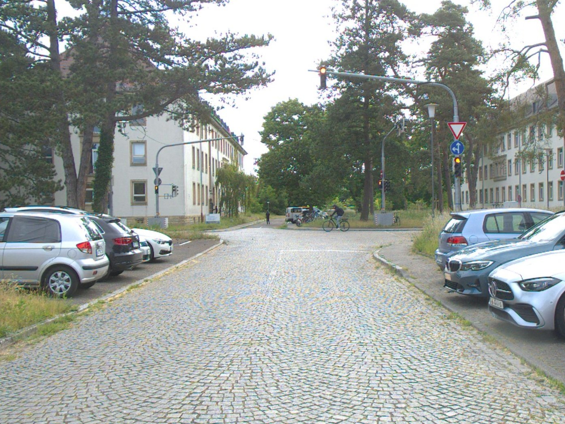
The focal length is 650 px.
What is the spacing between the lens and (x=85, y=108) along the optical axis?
28.9 metres

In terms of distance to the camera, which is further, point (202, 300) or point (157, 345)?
point (202, 300)

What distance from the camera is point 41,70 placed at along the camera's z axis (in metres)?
31.1

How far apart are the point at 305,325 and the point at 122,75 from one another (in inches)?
902

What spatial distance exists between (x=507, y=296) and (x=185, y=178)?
181 ft

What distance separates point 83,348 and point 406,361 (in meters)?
3.82

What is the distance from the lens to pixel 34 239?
12271 mm

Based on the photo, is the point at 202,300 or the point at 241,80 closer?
the point at 202,300

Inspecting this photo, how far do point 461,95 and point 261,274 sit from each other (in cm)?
3514

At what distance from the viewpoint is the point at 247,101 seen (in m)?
34.5

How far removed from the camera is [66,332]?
9.26 meters

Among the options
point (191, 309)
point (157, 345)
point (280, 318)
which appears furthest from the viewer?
point (191, 309)

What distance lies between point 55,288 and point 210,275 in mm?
4526

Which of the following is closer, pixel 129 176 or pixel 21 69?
pixel 21 69

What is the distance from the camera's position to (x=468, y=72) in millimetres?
51931

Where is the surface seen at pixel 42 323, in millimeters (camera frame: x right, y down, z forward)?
(-3421, 1513, 9590)

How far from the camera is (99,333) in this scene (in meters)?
8.84

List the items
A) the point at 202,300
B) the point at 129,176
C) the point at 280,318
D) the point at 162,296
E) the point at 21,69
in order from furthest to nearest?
the point at 129,176, the point at 21,69, the point at 162,296, the point at 202,300, the point at 280,318

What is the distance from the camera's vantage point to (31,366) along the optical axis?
23.1 feet

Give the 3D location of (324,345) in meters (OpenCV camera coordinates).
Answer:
(0.47, 1.43, 7.34)

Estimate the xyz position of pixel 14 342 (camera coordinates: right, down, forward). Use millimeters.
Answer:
(-3372, 1566, 8518)

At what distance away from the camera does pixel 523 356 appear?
6.87m

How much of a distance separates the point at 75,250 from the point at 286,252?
12.3 metres
